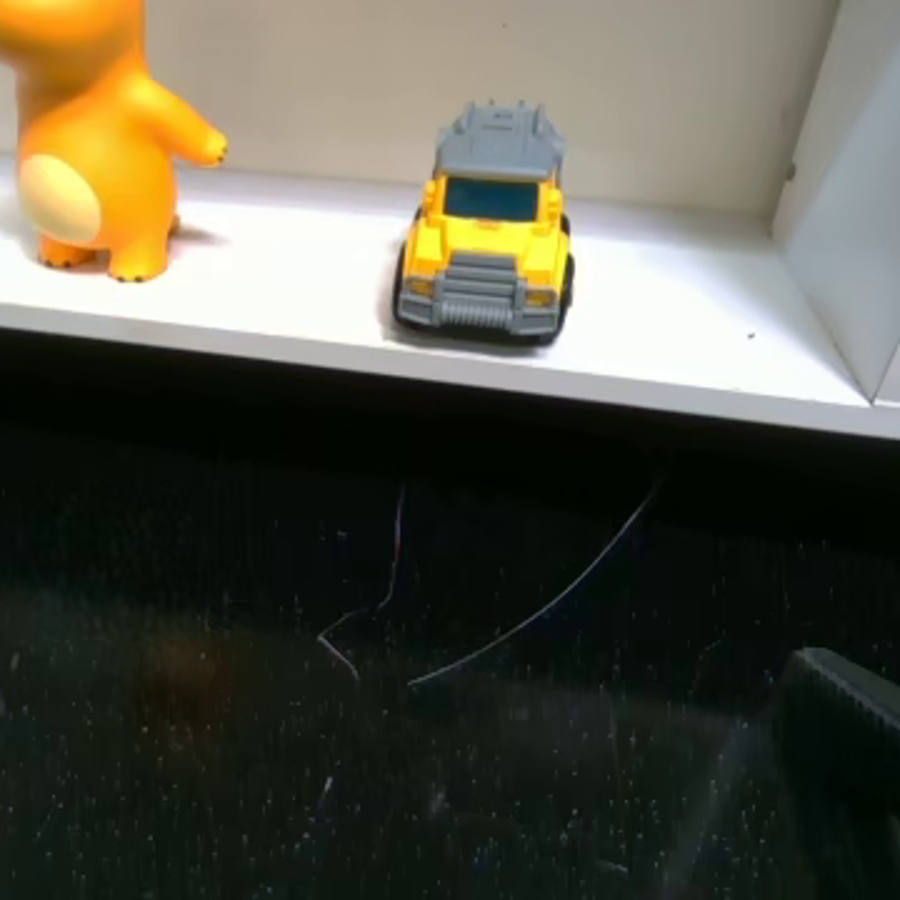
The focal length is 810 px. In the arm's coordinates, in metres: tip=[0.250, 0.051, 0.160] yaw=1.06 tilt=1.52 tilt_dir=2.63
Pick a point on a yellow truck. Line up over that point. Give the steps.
Yellow truck: at (491, 226)
Spot straight below the gripper: below the picture
Error right in the picture ~ 0.037 m
Error up in the picture ~ 0.208 m
Picture right, in the arm's axes = (cos(yaw), sin(yaw)) = (cos(1.06), sin(1.06)) = (0.489, 0.872)
Picture up, in the arm's axes = (-sin(yaw), cos(yaw)) = (-0.872, 0.489)
Move = error right * picture right + error up * picture up = 0.037 * (0.489, 0.872) + 0.208 * (-0.872, 0.489) = (-0.163, 0.134) m
New position = tip + move = (0.250, 0.051) + (-0.163, 0.134) = (0.087, 0.185) m
Length of the move = sqrt((-0.163)**2 + 0.134**2) = 0.211 m
Lined up already (within 0.02 m)? 0.211 >= 0.02, so no
